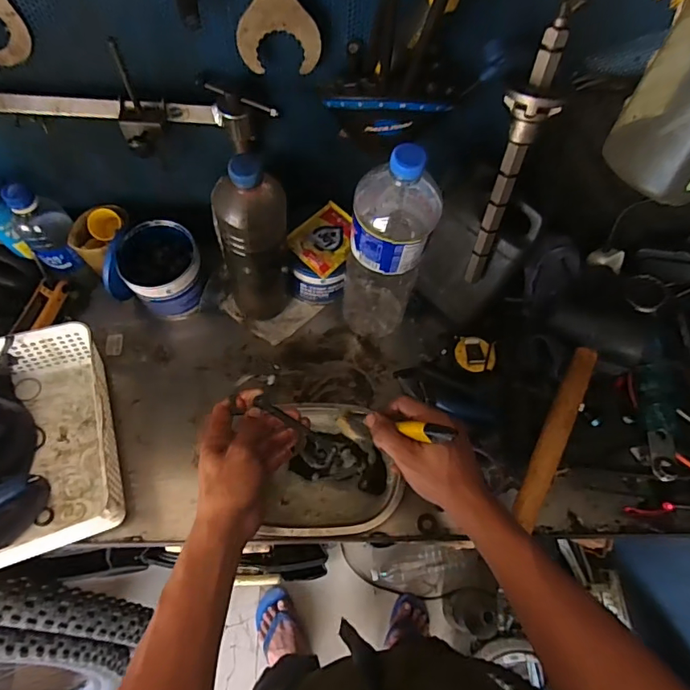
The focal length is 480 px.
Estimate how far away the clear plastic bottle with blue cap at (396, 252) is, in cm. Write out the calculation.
Endpoints: (403, 143), (384, 337)
True size ≈ 22.8 cm
Apparent size = √((403 − 384)² + (337 − 143)²) = 195 px
Distance from the camera = focal length × true size ÷ apparent size = 480 × 22.8 ÷ 195 = 56.1 cm
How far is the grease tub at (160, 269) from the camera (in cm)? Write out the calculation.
Endpoints: (162, 219), (162, 317)
True size ≈ 13.2 cm
Apparent size = 317 − 219 = 98 px
Distance from the camera = focal length × true size ÷ apparent size = 480 × 13.2 ÷ 98 = 64.7 cm
